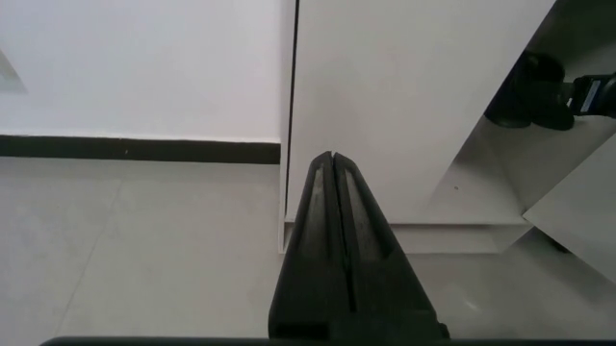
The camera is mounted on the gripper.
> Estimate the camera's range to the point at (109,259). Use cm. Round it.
The depth of the point at (109,259) is 45 centimetres.
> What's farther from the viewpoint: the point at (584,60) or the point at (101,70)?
Between the point at (584,60) and the point at (101,70), the one lying at greater depth is the point at (101,70).
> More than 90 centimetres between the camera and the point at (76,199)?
no
